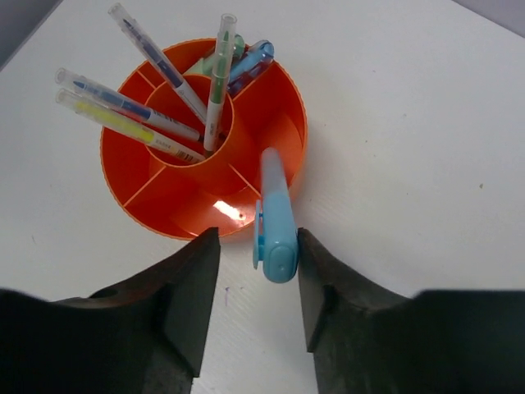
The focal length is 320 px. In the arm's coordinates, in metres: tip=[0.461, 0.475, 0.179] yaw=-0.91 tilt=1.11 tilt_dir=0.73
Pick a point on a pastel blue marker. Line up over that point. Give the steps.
Pastel blue marker: at (276, 217)
Spot straight below the gripper: (257, 236)
Offset right in the picture ≈ 0.009 m
Offset up in the picture ≈ 0.008 m
Picture right, in the arm's axes = (cos(yaw), sin(yaw)) = (cos(-0.91), sin(-0.91)) = (0.614, -0.790)
Picture up, in the arm's axes = (-sin(yaw), cos(yaw)) = (0.790, 0.614)
Move = offset right · picture right + offset up · picture up = 0.009 · (0.614, -0.790) + 0.008 · (0.790, 0.614) = (0.012, -0.002) m
New position = tip + move = (0.461, 0.475) + (0.012, -0.002) = (0.473, 0.473) m
Distance to move = √(0.012² + (-0.002)²) = 0.012 m
Lined up to begin with (within 0.02 m)? 0.012 < 0.02, so yes
